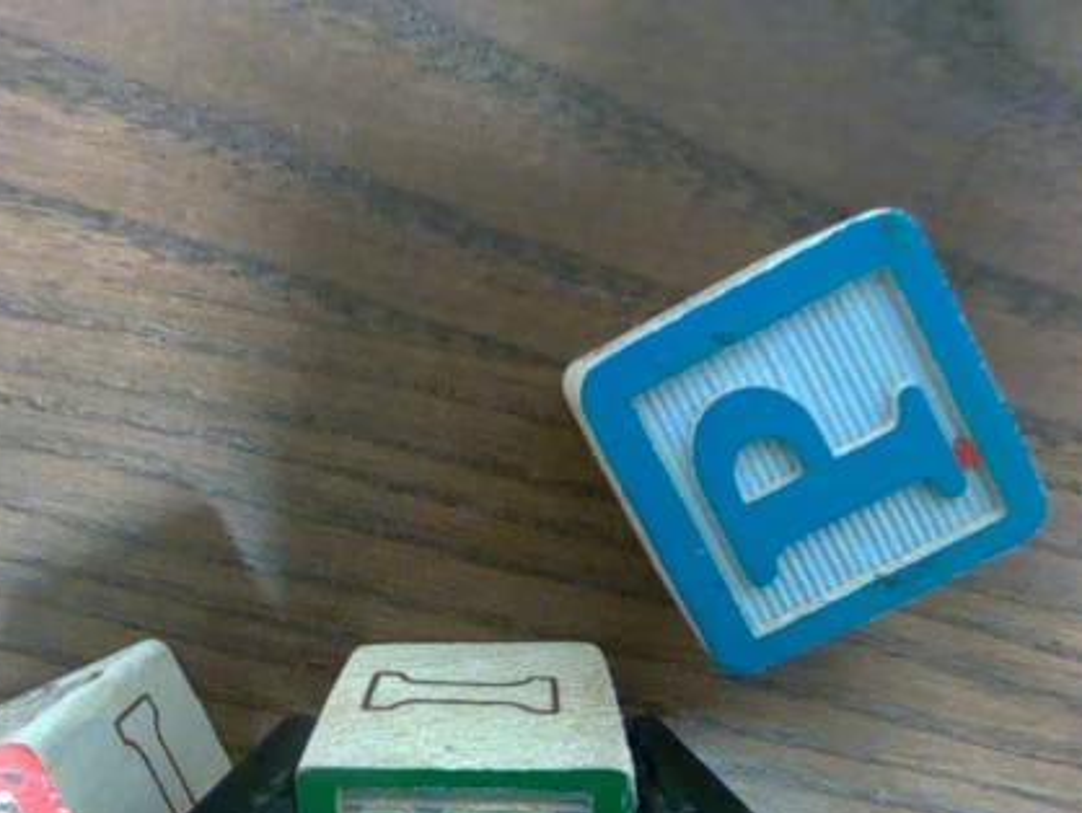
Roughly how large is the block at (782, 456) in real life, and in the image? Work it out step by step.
Physical span ~ 3.0 cm
Edge pixels: (638, 529), (981, 357)
Span in the image = sqrt((981 - 638)**2 + (529 - 357)**2) = 384 px
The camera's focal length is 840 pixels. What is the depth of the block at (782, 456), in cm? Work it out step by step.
Depth = focal length * physical span / span in the image = 840 * 3.0 / 384 = 6.6 cm
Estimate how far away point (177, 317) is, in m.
0.10
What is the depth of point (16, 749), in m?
0.08
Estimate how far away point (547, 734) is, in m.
0.08
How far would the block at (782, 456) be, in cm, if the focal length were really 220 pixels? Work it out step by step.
Depth = focal length * physical span / span in the image = 220 * 3.0 / 384 = 1.7 cm
